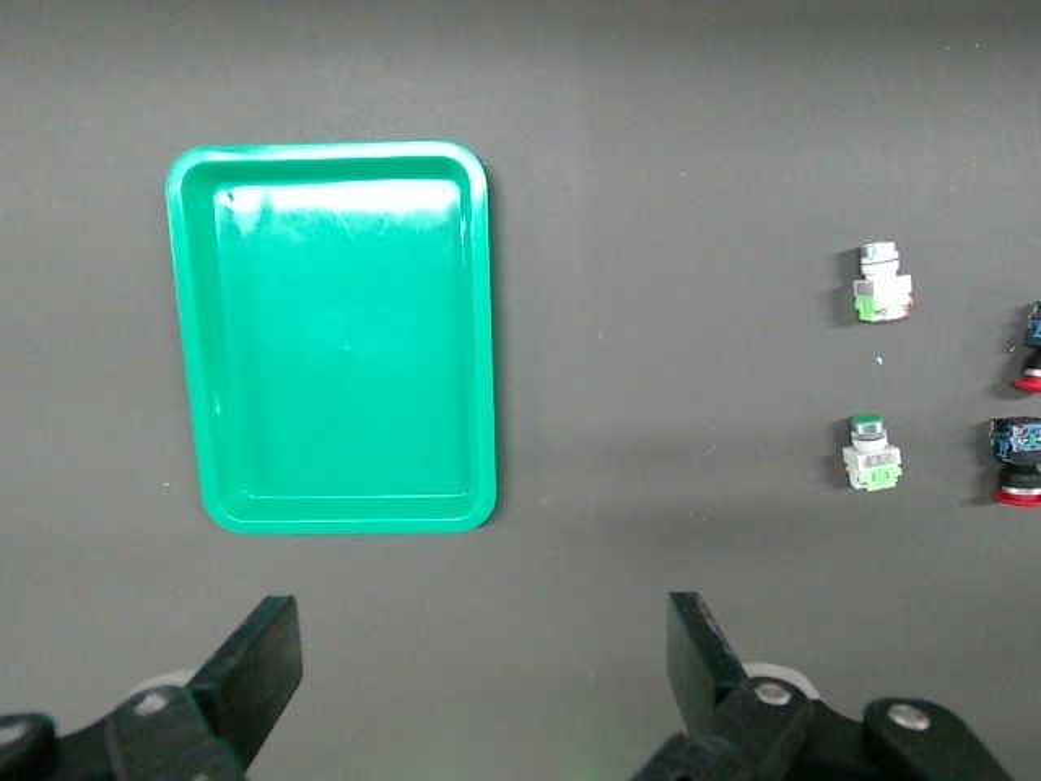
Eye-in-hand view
Say someone nudges the green tray at (334, 334) straight toward the middle of the picture. Would it slide left or right? Answer in JSON. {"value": "right"}
Photographed from the same distance, which would take up more pixels in the image, the white green-marked button at (869, 453) or the green tray at (334, 334)? Answer in JSON. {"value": "the green tray"}
